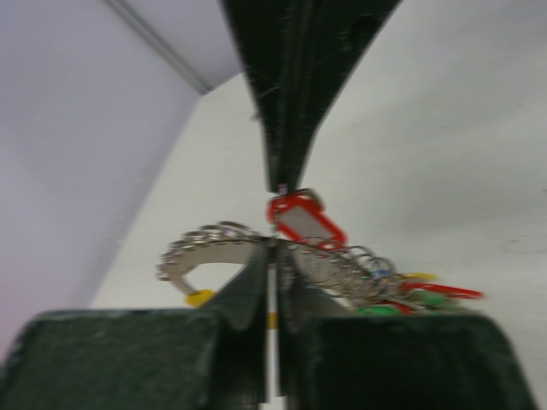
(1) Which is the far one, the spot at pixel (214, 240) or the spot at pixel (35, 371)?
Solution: the spot at pixel (214, 240)
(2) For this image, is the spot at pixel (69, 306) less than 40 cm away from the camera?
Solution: no
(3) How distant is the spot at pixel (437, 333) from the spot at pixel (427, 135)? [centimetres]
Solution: 31.0 cm
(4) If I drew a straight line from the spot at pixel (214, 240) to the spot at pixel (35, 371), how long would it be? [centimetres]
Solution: 11.3 cm
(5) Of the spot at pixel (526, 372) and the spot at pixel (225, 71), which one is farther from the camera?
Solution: the spot at pixel (225, 71)
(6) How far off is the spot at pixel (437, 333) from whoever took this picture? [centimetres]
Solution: 3.2 cm
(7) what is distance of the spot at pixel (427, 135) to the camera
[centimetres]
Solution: 30.7 cm
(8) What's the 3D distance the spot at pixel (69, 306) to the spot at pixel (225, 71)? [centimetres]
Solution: 61.8 cm
